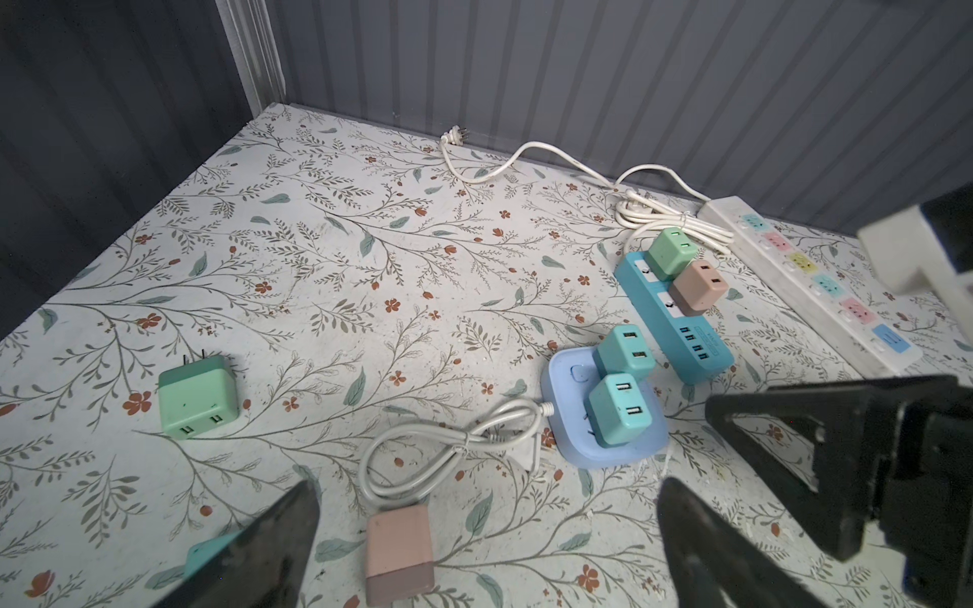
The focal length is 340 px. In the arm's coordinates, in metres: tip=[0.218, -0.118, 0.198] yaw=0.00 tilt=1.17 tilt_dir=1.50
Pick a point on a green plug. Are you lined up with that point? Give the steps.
Green plug: pixel (195, 395)
Going straight down, the gripper lands at: (435, 568)
Offset right in the picture ≈ -0.186 m
Offset up in the picture ≈ 0.093 m
Picture right, in the arm's axes = (cos(yaw), sin(yaw)) = (cos(0.00), sin(0.00)) = (1.000, 0.000)
Picture up, in the arm's axes = (-sin(yaw), cos(yaw)) = (0.000, 1.000)
Move = offset right × picture right + offset up × picture up = -0.186 × (1.000, 0.000) + 0.093 × (0.000, 1.000) = (-0.186, 0.093) m
Goal = tip + move = (0.218, -0.118) + (-0.186, 0.093) = (0.032, -0.025) m
Length of the move = √((-0.186)² + 0.093²) = 0.208 m
Lined up (within 0.02 m)? 0.208 ≥ 0.02, so no
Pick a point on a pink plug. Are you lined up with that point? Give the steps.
Pink plug: pixel (401, 547)
Going straight down, the gripper lands at: (435, 568)
Offset right in the picture ≈ -0.025 m
Offset up in the picture ≈ 0.008 m
Picture right, in the arm's axes = (cos(yaw), sin(yaw)) = (cos(0.00), sin(0.00)) = (1.000, 0.000)
Picture up, in the arm's axes = (-sin(yaw), cos(yaw)) = (0.000, 1.000)
Move = offset right × picture right + offset up × picture up = -0.025 × (1.000, 0.000) + 0.008 × (0.000, 1.000) = (-0.025, 0.008) m
Goal = tip + move = (0.218, -0.118) + (-0.025, 0.008) = (0.193, -0.110) m
Length of the move = √((-0.025)² + 0.008²) = 0.026 m
Lined up (within 0.02 m)? 0.026 ≥ 0.02, so no
